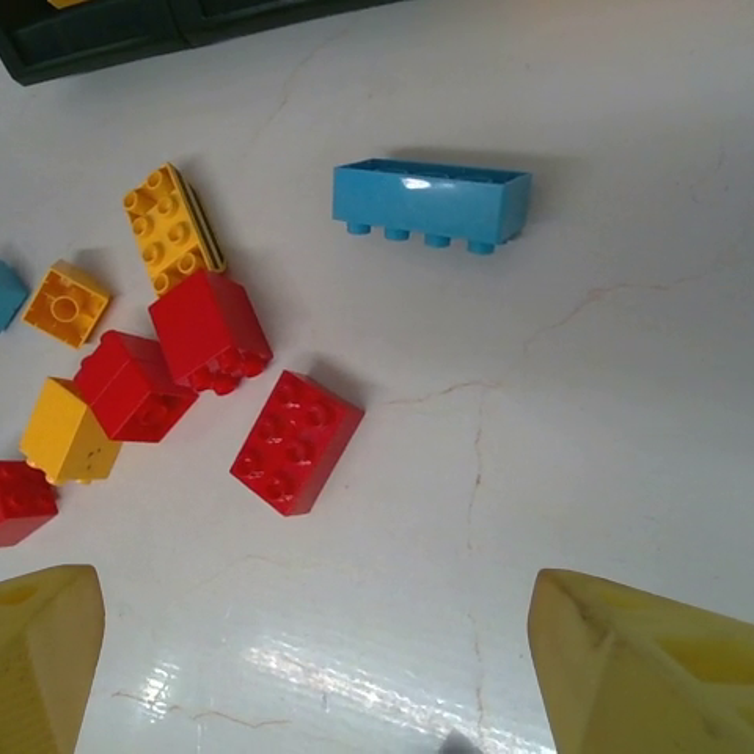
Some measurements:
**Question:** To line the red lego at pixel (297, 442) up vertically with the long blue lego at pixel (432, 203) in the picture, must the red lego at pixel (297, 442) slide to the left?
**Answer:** no

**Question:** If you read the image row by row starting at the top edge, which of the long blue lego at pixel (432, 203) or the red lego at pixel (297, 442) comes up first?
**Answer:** the long blue lego

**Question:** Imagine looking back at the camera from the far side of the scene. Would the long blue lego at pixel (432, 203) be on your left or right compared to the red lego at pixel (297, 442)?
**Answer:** left

